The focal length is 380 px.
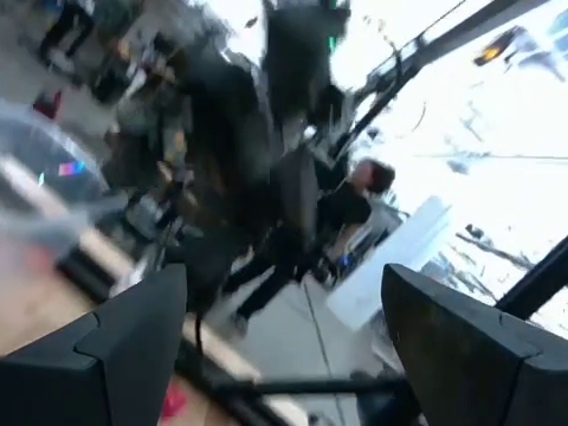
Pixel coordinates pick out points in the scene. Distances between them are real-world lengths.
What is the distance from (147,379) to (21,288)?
482mm

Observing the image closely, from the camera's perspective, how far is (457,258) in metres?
4.974

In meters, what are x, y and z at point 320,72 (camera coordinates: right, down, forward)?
(0.027, -0.110, 0.303)

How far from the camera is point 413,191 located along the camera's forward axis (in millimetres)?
5043

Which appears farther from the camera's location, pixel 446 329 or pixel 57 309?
pixel 57 309

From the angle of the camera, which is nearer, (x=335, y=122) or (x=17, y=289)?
(x=335, y=122)

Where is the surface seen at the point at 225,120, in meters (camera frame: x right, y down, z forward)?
(-0.042, -0.066, 0.269)

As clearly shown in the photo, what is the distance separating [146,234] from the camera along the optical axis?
8.214 feet

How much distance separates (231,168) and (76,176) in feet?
1.202

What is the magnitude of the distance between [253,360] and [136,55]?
4.262 meters

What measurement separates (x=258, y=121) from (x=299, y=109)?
0.058m

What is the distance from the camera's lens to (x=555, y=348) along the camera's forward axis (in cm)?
6.5

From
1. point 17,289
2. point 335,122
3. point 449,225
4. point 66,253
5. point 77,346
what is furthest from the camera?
point 449,225

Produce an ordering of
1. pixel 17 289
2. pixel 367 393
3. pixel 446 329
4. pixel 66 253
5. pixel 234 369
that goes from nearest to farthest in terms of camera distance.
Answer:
pixel 446 329
pixel 17 289
pixel 66 253
pixel 367 393
pixel 234 369

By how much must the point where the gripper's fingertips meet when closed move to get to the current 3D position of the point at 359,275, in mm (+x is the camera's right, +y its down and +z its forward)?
(1001, 820, 5170)

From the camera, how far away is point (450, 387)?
0.079m

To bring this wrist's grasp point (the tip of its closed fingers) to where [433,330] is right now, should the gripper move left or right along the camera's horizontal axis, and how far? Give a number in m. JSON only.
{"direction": "right", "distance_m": 0.031}

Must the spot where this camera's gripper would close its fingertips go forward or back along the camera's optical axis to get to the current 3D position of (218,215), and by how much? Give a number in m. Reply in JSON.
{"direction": "forward", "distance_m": 0.153}

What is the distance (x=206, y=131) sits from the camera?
0.903ft

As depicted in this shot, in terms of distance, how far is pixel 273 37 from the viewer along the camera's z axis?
287 millimetres

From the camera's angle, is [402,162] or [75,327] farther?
[402,162]

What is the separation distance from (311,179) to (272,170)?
2.6cm

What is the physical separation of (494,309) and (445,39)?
8.688ft

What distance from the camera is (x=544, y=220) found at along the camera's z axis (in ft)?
13.458

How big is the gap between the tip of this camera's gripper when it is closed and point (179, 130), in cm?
21.1

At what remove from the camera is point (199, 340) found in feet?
1.991

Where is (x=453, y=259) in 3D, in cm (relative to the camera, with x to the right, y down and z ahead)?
(212.4, 58.9, 499.0)
